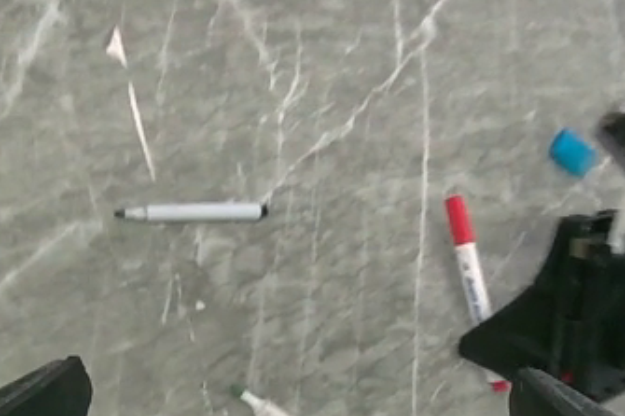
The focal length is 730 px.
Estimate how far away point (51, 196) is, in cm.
39.0
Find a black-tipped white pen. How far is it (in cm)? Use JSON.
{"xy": [237, 211], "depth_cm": 42.7}
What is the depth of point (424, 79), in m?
0.523
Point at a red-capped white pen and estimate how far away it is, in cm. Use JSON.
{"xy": [456, 211], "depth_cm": 49.2}
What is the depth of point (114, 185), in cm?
40.7
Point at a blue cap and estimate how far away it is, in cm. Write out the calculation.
Location: (573, 152)
Edges: (555, 137), (589, 171)
Apparent size = √((589 − 555)² + (171 − 137)²) = 48 px
Real size ≈ 3.7 cm
Distance = focal length × real size ÷ apparent size = 730 × 3.7 ÷ 48 = 56.3 cm
